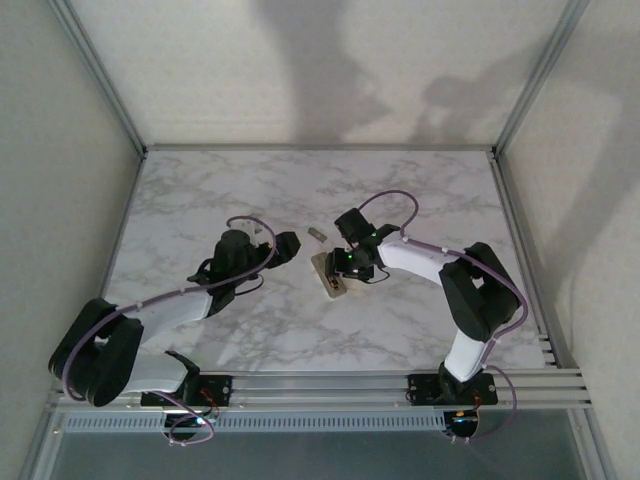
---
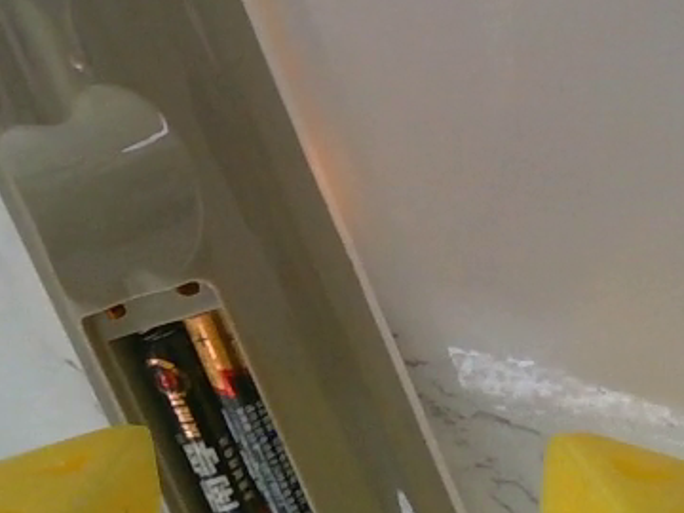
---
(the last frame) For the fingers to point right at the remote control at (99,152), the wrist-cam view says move up.
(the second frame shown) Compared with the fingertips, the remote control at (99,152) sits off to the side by 33mm left.
